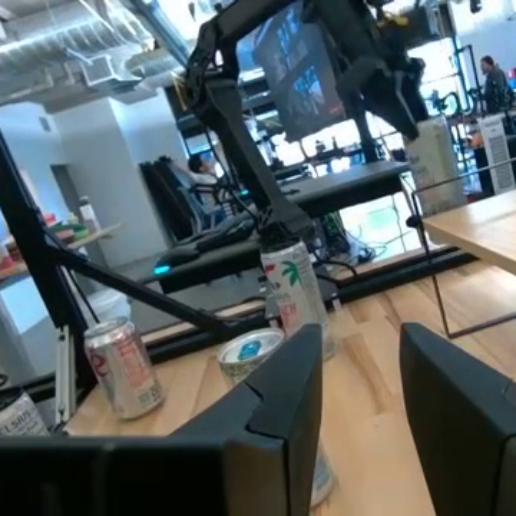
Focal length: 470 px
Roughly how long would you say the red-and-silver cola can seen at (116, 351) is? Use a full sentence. The longest visible dimension of the red-and-silver cola can seen at (116, 351) is 127 mm.
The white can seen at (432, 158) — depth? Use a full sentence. The range from the camera to the white can seen at (432, 158) is 556 mm.
